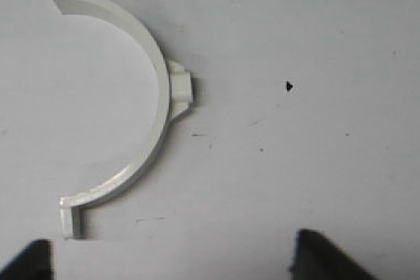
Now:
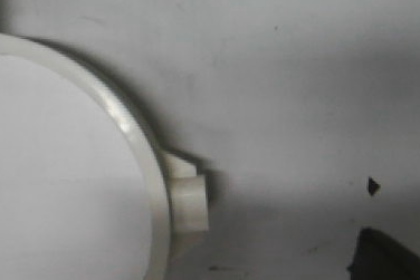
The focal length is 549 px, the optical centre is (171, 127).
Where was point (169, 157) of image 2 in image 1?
[170, 62]
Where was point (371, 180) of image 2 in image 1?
[288, 82]
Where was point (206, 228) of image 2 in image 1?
[190, 100]
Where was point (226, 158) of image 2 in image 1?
[203, 71]
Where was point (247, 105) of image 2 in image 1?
[215, 41]
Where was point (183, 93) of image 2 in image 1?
[178, 35]
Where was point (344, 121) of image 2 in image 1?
[271, 49]
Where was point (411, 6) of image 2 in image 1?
out of view
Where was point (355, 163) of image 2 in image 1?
[278, 73]
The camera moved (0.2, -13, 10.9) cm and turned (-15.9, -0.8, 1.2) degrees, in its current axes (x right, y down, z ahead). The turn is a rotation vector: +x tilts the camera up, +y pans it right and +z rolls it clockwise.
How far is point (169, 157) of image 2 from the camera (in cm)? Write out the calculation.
Same point in image 1: (170, 62)
Lens distortion: small
With the camera's turn undone = (170, 62) rotated by (15.9, 0.8, -1.2) degrees = (175, -102)
Disparity in y = -102 − 157 = -259 px
Pixels from centre = -102 − 127 = -229 px
Depth = (focal length × move down − pixels from centre × move ahead) / disparity = (549 × (-13) − (-229) × 10.9) / (-259) = (-7137 − (-2496.1)) / (-259) = -4640.9 / (-259) = 17.9 cm
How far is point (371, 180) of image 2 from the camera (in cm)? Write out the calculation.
Same point in image 1: (288, 82)
Lens distortion: small
With the camera's turn undone = (288, 82) rotated by (15.9, 0.8, -1.2) degrees = (301, -82)
Disparity in y = -82 − 180 = -262 px
Pixels from centre = -82 − 127 = -209 px
Depth = (focal length × move down − pixels from centre × move ahead) / disparity = (549 × (-13) − (-209) × 10.9) / (-262) = (-7137 − (-2278.1)) / (-262) = -4858.9 / (-262) = 18.5 cm
